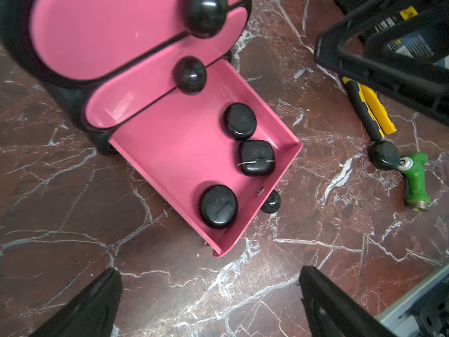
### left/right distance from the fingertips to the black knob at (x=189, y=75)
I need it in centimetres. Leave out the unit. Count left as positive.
1.7

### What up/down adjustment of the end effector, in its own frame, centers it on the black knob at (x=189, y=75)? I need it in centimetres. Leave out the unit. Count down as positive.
-8.1

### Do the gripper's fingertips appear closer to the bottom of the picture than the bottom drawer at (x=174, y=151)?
yes

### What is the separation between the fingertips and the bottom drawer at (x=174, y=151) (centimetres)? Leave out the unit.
16.5

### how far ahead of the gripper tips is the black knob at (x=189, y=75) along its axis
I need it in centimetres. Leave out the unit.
11.3

